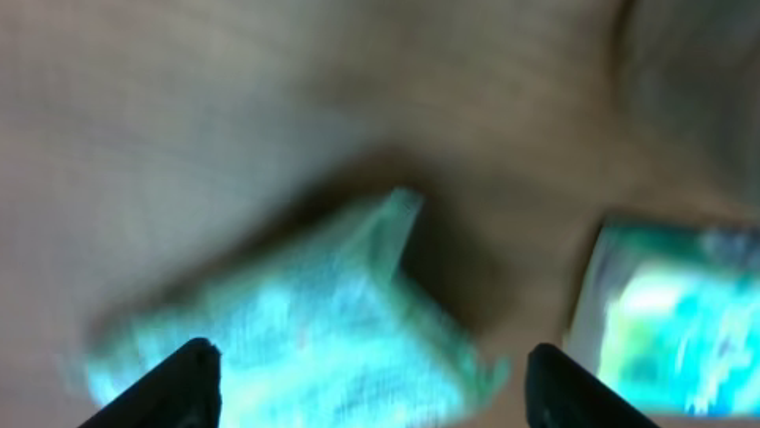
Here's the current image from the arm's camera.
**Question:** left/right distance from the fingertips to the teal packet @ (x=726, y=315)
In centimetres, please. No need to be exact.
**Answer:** right by 10 cm

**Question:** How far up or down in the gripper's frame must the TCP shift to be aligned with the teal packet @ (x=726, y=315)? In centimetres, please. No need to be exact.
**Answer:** down by 3 cm

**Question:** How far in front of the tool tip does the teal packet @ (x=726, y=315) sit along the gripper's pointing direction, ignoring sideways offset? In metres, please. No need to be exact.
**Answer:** 0.05 m

